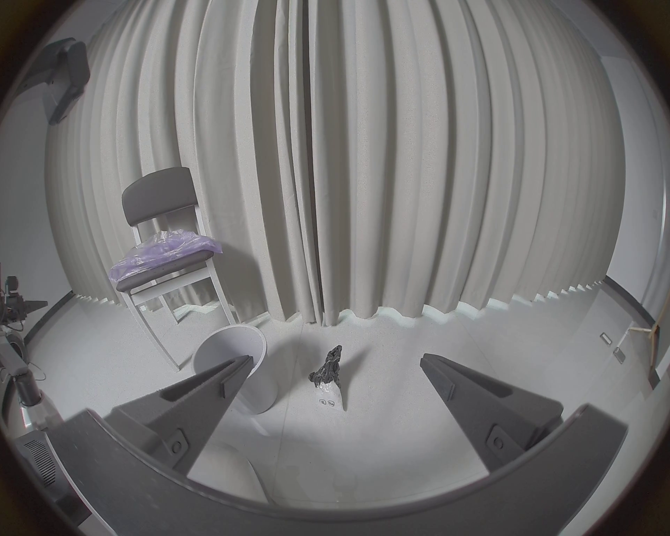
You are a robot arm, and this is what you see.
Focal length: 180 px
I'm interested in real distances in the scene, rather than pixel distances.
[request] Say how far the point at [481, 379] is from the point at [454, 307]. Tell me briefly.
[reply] Roughly 95.6 cm.
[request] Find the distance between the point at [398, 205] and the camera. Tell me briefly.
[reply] Roughly 66.1 cm.
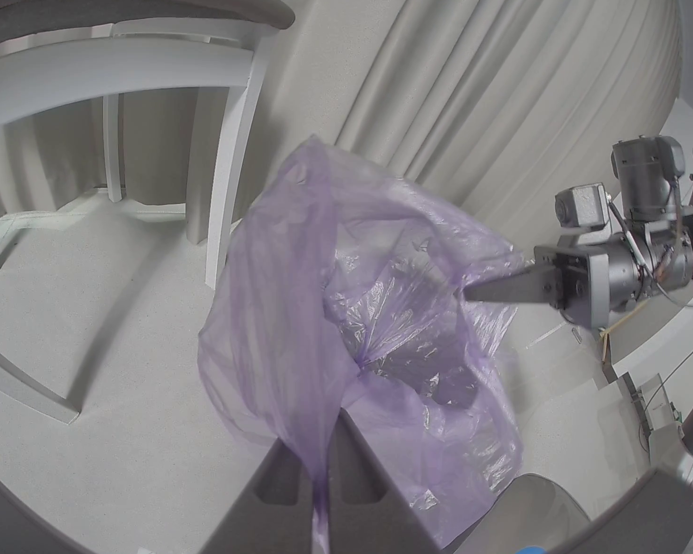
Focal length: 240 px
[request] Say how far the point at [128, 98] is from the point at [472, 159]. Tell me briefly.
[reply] Roughly 82.2 cm.
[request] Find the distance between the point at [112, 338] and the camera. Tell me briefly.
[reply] Roughly 27.7 cm.
